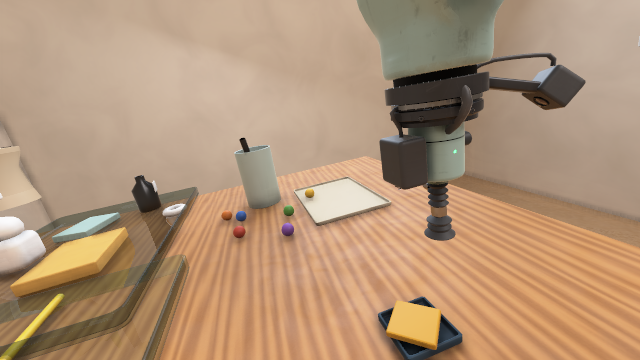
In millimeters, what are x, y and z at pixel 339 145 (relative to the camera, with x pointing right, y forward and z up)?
(170, 2331, 302)

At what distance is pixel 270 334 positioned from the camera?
0.262 m

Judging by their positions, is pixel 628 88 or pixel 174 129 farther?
pixel 174 129

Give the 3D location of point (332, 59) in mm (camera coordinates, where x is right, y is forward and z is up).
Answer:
(101, 2146, 970)

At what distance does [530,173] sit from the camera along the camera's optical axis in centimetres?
203.4

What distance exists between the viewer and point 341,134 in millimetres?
2313

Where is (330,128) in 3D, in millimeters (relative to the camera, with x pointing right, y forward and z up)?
(90, 2273, 439)

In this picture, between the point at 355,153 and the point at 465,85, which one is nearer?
the point at 465,85

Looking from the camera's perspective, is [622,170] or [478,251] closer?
[478,251]

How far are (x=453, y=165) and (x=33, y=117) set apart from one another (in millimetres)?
2491

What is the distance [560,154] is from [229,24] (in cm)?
245.6

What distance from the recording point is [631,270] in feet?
0.858

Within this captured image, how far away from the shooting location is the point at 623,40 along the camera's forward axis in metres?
1.395

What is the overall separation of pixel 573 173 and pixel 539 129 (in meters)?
0.362

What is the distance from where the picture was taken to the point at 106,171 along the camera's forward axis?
1892 mm

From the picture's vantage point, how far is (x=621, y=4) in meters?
1.371

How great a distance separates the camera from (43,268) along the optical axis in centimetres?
43.3

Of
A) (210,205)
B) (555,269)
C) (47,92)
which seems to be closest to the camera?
(555,269)

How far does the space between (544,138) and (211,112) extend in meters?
2.404

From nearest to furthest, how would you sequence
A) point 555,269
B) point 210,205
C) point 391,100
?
point 391,100 → point 555,269 → point 210,205

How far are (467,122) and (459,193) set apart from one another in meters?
2.351

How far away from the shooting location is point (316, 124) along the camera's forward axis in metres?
2.232

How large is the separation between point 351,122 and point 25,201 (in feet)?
6.631
